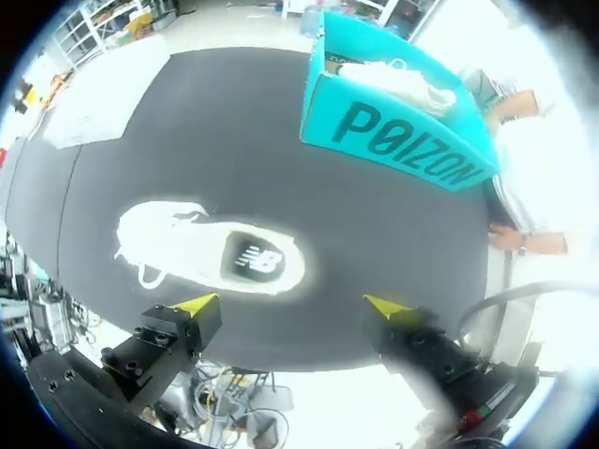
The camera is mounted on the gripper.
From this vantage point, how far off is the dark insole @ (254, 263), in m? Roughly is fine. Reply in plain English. The dark insole @ (254, 263) lies at roughly 0.25 metres from the camera.
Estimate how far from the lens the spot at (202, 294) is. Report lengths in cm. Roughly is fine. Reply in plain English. In this image, the depth of the spot at (202, 294) is roughly 27 centimetres.
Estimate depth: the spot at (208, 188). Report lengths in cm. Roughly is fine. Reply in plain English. The distance from the camera to the spot at (208, 188) is 29 centimetres.
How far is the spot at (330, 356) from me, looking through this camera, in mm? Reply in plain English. Looking through the camera, the spot at (330, 356) is about 288 millimetres away.
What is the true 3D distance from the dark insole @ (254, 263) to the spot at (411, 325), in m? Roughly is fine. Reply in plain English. A straight line from the dark insole @ (254, 263) to the spot at (411, 325) would be 0.21 metres long.
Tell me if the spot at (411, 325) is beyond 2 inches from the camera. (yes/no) yes
